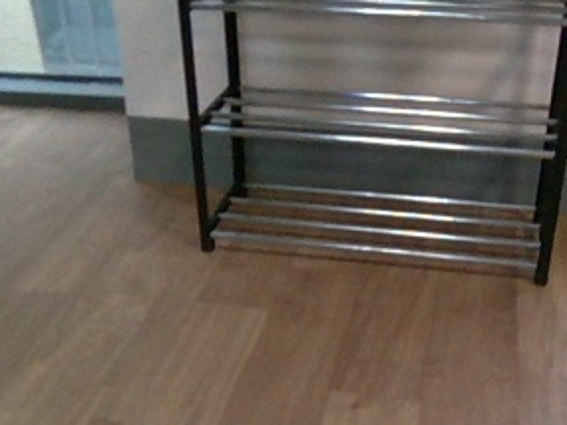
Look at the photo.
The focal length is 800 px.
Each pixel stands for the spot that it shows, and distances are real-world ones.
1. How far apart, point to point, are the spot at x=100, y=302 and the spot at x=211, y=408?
10.9 in
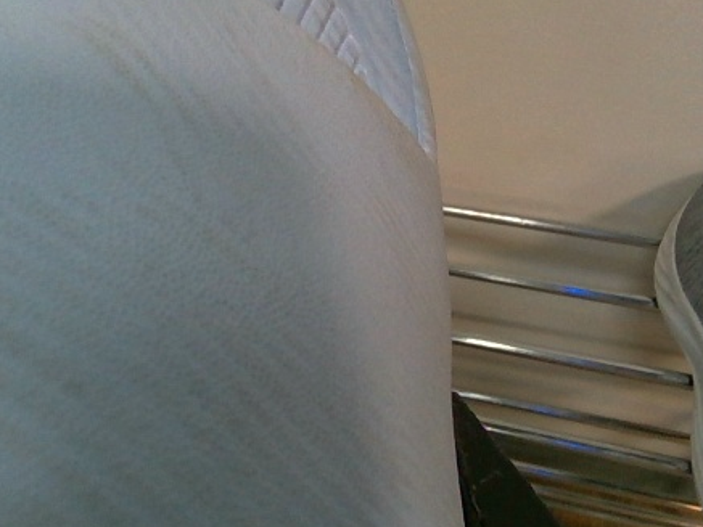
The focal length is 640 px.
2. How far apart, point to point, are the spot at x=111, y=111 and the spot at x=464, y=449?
2.2 in
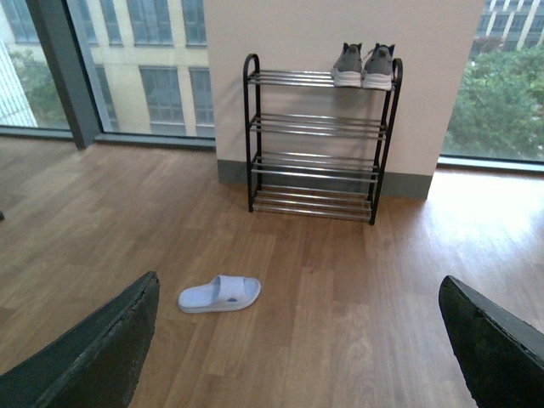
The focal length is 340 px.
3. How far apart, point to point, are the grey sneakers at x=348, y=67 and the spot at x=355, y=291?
26.4 in
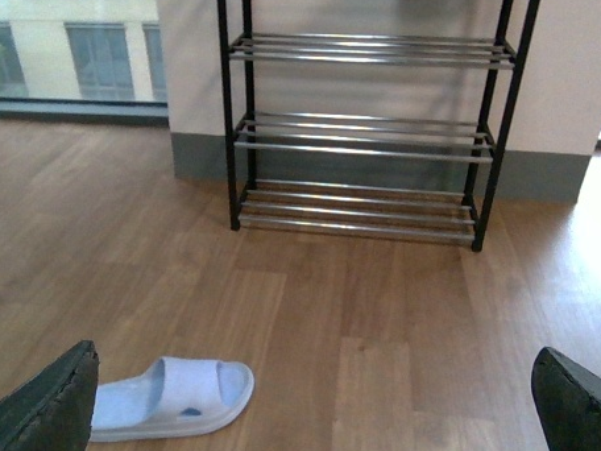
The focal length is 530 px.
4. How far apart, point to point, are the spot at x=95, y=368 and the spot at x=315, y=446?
24.4 in
